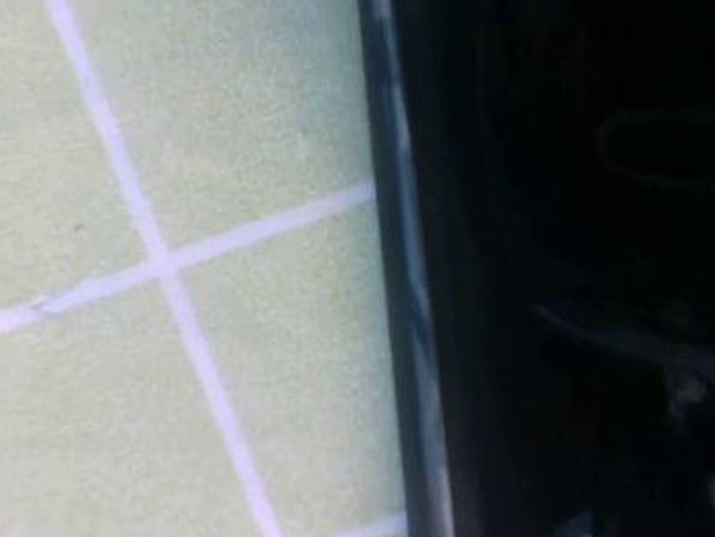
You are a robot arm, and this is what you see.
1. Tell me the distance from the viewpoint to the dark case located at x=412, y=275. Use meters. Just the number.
0.150
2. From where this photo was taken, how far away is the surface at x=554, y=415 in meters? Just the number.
0.147
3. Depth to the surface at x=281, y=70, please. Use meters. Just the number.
0.148
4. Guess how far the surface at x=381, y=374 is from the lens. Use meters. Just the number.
0.156
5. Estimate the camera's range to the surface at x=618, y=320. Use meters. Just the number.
0.144
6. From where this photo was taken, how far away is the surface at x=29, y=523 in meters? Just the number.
0.158
